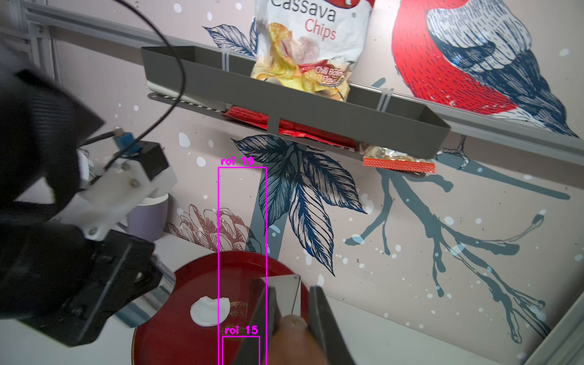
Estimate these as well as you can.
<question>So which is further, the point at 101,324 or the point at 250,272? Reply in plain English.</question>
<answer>Of the two, the point at 101,324 and the point at 250,272, the farther is the point at 250,272.</answer>
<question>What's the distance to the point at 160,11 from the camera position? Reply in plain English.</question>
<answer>Seen from the camera, the point at 160,11 lies at a depth of 16.3 inches.</answer>
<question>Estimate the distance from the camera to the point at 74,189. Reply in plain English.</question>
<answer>Measured from the camera, the point at 74,189 is 4.3 inches away.</answer>
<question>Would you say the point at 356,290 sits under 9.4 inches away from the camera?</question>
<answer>No.</answer>
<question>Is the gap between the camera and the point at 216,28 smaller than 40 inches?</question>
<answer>Yes.</answer>
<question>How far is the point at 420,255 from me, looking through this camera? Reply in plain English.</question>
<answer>Seen from the camera, the point at 420,255 lies at a depth of 17.7 inches.</answer>
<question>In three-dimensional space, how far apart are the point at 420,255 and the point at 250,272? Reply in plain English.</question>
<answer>The direct distance between the point at 420,255 and the point at 250,272 works out to 15.1 inches.</answer>
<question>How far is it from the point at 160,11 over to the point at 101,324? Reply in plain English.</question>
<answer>The distance separating the point at 160,11 and the point at 101,324 is roughly 20.3 inches.</answer>
